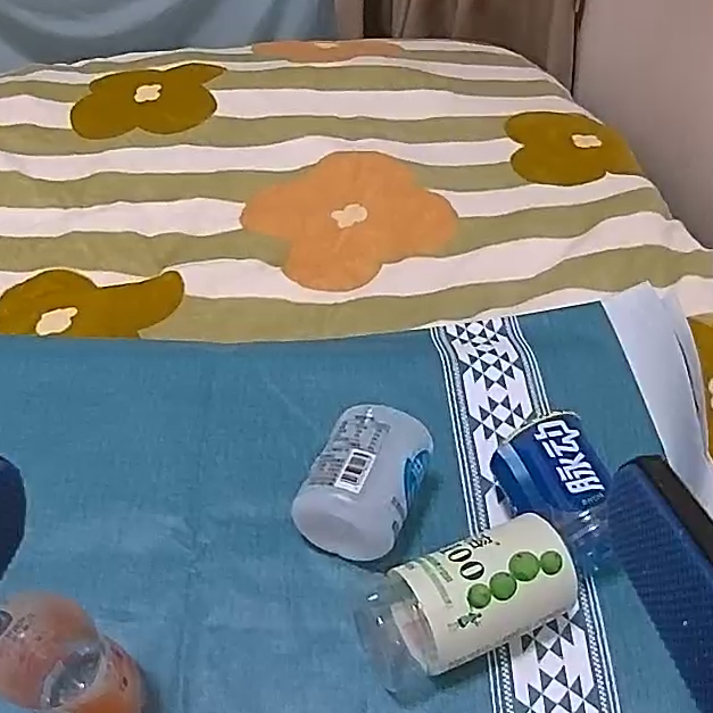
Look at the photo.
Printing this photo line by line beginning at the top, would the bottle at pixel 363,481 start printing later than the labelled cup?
no
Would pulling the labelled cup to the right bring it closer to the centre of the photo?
no
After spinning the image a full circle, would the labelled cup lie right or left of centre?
right
